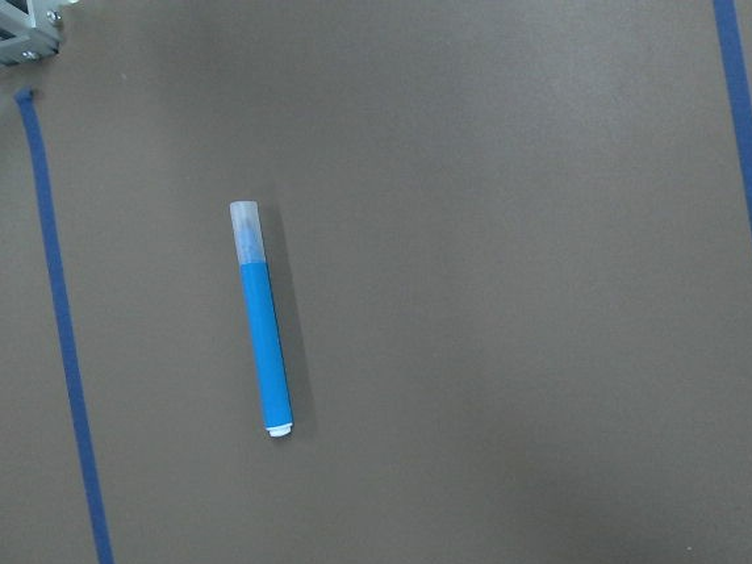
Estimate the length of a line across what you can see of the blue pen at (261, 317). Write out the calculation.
Physical span ≈ 13.3 cm
Edge pixels: (243, 201), (280, 435)
Span in the image = √((280 − 243)² + (435 − 201)²) = 237 px
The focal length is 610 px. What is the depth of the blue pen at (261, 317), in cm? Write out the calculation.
Distance = focal length × physical span ÷ span in the image = 610 × 13.3 ÷ 237 = 34.2 cm
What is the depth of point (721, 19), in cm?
31.1
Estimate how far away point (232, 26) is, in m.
0.352
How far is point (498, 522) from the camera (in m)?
0.331
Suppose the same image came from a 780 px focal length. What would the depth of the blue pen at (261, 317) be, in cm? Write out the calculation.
Distance = focal length × physical span ÷ span in the image = 780 × 13.3 ÷ 237 = 43.8 cm
